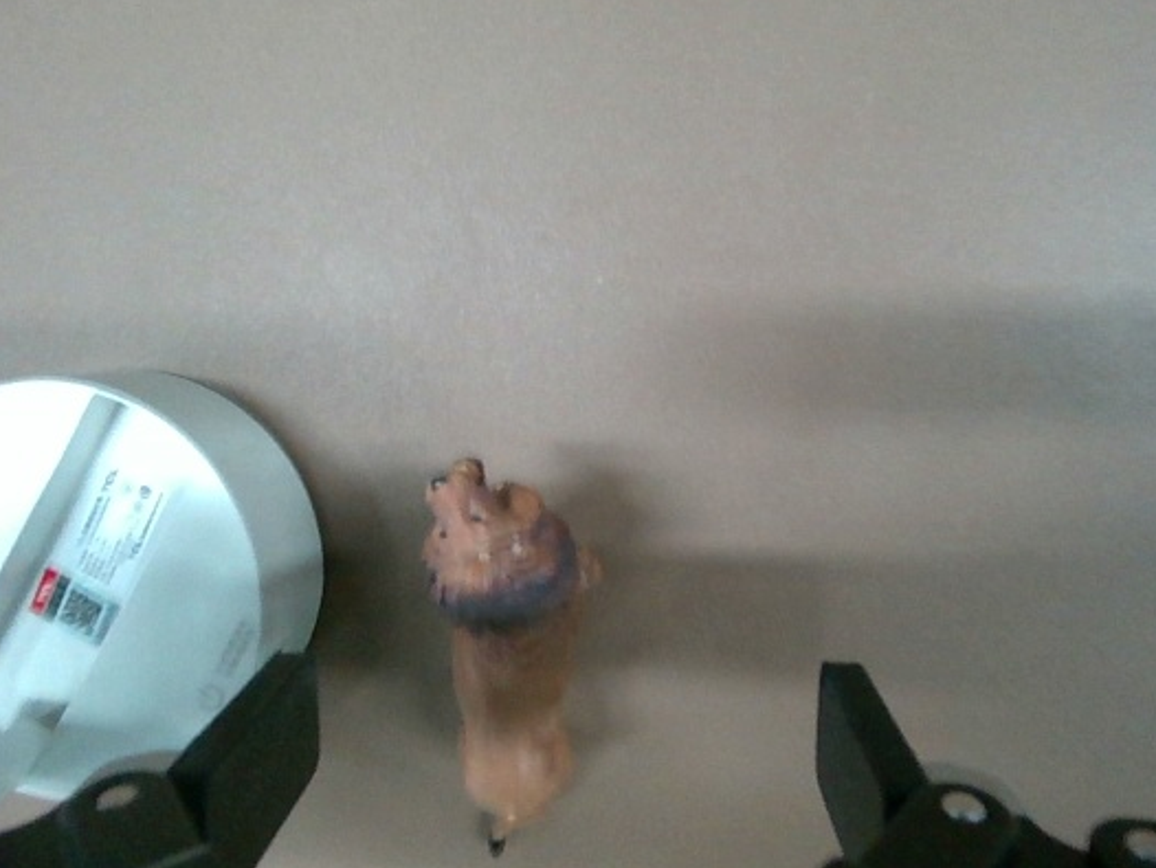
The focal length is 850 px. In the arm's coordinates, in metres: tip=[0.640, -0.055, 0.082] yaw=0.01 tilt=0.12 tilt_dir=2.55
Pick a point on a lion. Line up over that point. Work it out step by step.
Lion: at (504, 662)
Where the gripper would land: (616, 594)
Offset right in the image ≈ -0.019 m
Offset up in the image ≈ 0.001 m
Image right, in the arm's axes = (cos(yaw), sin(yaw)) = (cos(0.01), sin(0.01)) = (1.000, 0.010)
Image up, in the arm's axes = (-sin(yaw), cos(yaw)) = (-0.010, 1.000)
Move = offset right × image right + offset up × image up = -0.019 × (1.000, 0.010) + 0.001 × (-0.010, 1.000) = (-0.019, 0.001) m
New position = tip + move = (0.640, -0.055) + (-0.019, 0.001) = (0.621, -0.054) m
Distance to move = √((-0.019)² + 0.001²) = 0.019 m
Lined up already (within 0.02 m)? 0.019 < 0.02, so yes
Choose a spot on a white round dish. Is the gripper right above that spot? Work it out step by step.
White round dish: at (245, 491)
Where the gripper would land: (616, 594)
Offset right in the image ≈ -0.097 m
Offset up in the image ≈ 0.035 m
Image right, in the arm's axes = (cos(yaw), sin(yaw)) = (cos(0.01), sin(0.01)) = (1.000, 0.010)
Image up, in the arm's axes = (-sin(yaw), cos(yaw)) = (-0.010, 1.000)
Move = offset right × image right + offset up × image up = -0.097 × (1.000, 0.010) + 0.035 × (-0.010, 1.000) = (-0.097, 0.034) m
New position = tip + move = (0.640, -0.055) + (-0.097, 0.034) = (0.543, -0.021) m
Distance to move = √((-0.097)² + 0.034²) = 0.103 m
Lined up (within 0.02 m)? 0.103 ≥ 0.02, so no
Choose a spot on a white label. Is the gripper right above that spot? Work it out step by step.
White label: at (104, 552)
Where the gripper would land: (616, 594)
Offset right in the image ≈ -0.138 m
Offset up in the image ≈ 0.018 m
Image right, in the arm's axes = (cos(yaw), sin(yaw)) = (cos(0.01), sin(0.01)) = (1.000, 0.010)
Image up, in the arm's axes = (-sin(yaw), cos(yaw)) = (-0.010, 1.000)
Move = offset right × image right + offset up × image up = -0.138 × (1.000, 0.010) + 0.018 × (-0.010, 1.000) = (-0.138, 0.017) m
New position = tip + move = (0.640, -0.055) + (-0.138, 0.017) = (0.502, -0.038) m
Distance to move = √((-0.138)² + 0.017²) = 0.139 m
Lined up (within 0.02 m)? 0.139 ≥ 0.02, so no
